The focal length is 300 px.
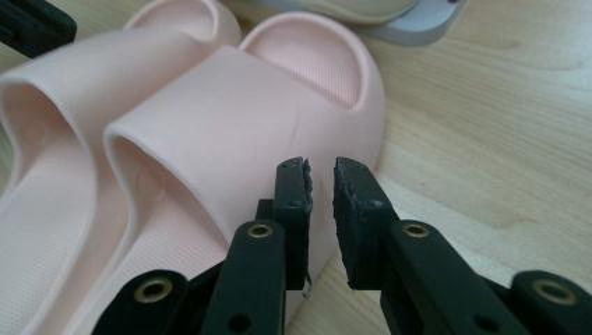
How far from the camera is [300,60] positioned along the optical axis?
0.569 feet

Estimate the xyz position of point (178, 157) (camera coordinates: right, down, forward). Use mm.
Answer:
(-40, -4, 104)

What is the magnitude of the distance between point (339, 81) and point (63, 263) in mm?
188

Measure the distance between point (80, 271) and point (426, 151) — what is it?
0.21 meters

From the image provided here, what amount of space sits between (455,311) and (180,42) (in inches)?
7.67

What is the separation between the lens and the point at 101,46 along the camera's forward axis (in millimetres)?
163

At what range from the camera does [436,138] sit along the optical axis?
0.17 metres

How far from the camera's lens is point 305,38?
17.4cm

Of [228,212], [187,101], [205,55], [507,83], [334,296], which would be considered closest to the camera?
[228,212]

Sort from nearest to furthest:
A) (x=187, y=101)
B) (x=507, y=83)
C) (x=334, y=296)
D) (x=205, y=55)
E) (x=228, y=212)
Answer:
(x=228, y=212) → (x=187, y=101) → (x=334, y=296) → (x=507, y=83) → (x=205, y=55)

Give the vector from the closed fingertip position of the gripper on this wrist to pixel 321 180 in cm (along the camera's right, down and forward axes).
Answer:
(0.1, -0.3, 0.4)

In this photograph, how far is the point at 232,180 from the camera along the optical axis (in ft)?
0.33

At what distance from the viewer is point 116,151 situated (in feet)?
0.42

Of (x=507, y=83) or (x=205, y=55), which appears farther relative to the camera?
(x=205, y=55)

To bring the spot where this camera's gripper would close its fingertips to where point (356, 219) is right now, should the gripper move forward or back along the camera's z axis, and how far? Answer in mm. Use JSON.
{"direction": "back", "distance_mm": 36}

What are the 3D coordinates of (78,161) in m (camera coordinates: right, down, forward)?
(-0.139, -0.005, 0.194)

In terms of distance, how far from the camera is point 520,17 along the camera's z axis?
0.19m

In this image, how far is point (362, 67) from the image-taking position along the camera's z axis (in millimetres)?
153

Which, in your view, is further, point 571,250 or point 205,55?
point 205,55

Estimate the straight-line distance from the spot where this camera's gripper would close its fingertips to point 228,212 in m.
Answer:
0.04

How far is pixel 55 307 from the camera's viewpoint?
6.60 inches

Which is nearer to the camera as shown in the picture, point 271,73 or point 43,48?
point 271,73

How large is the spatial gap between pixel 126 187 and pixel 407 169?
0.463 feet

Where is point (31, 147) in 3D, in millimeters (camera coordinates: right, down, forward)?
(-168, -13, 192)

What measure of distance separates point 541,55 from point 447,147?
80mm

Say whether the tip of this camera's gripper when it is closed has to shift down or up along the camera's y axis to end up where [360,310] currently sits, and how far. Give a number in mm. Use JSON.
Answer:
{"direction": "down", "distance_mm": 59}

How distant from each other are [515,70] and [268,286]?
0.633ft
